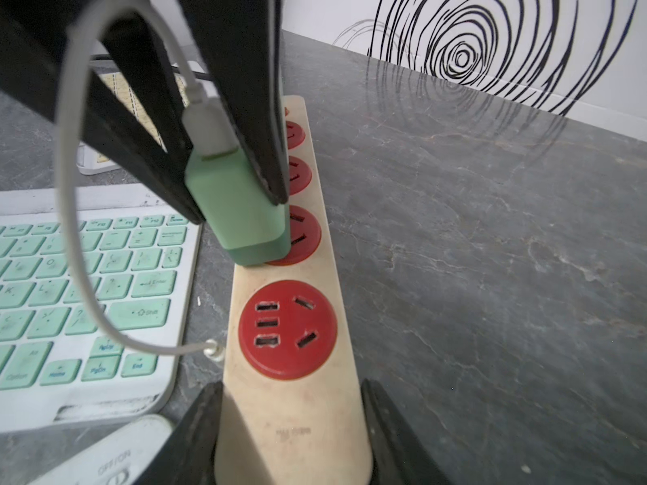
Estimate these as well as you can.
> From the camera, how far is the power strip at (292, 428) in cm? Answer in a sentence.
I'd say 8.0 cm.
